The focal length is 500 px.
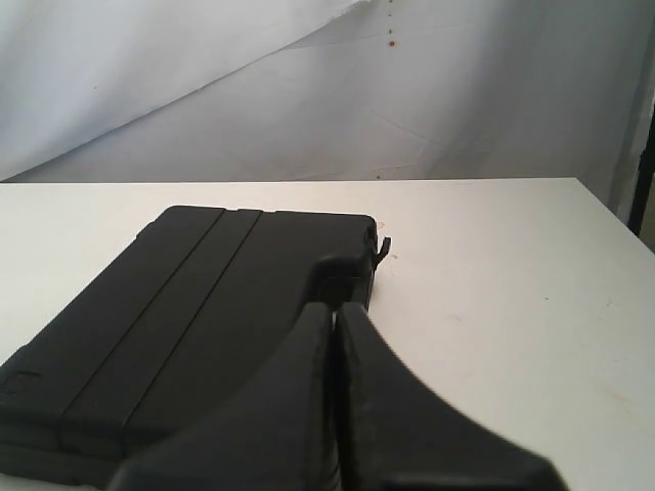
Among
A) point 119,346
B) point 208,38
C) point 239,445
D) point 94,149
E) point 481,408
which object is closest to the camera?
point 239,445

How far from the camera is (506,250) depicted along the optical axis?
1.771 ft

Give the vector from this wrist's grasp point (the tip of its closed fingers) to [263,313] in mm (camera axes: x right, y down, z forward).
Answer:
(-45, 27, 227)

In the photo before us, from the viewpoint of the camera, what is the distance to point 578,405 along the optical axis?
358 mm

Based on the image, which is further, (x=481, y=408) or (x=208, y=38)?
(x=208, y=38)

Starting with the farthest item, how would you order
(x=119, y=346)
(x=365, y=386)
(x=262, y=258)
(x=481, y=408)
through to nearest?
(x=262, y=258) > (x=481, y=408) > (x=119, y=346) > (x=365, y=386)

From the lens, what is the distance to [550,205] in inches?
24.82

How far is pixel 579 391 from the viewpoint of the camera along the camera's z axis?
36.9 cm

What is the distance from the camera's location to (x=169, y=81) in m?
0.926

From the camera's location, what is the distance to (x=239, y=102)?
0.949 metres

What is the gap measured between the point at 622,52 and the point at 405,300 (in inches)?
29.31

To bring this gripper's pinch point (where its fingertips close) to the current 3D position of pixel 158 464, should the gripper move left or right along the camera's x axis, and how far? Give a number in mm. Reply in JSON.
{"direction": "left", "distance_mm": 19}

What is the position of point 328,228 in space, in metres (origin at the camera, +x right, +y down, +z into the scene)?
(0.001, 0.003, 0.458)

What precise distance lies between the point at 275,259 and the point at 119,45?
0.673 m

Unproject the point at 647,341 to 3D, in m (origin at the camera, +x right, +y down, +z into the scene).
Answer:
(0.261, 0.094, 0.415)

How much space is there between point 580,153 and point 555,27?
0.252 meters

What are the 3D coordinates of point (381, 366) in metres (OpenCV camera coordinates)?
(0.009, 0.024, 0.086)

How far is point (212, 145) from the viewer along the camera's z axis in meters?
0.985

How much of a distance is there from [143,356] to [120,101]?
2.450 ft

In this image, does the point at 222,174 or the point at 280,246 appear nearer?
the point at 280,246

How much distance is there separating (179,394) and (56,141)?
849 millimetres

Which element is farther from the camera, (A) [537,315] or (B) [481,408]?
(A) [537,315]

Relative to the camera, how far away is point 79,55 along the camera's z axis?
89.9 centimetres

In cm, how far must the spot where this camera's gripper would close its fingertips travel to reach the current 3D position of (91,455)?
22.3

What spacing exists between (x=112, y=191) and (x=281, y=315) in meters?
0.435

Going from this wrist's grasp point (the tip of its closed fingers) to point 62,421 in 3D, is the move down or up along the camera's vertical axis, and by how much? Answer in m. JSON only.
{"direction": "down", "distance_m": 0.072}

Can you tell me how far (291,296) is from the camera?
36.5cm
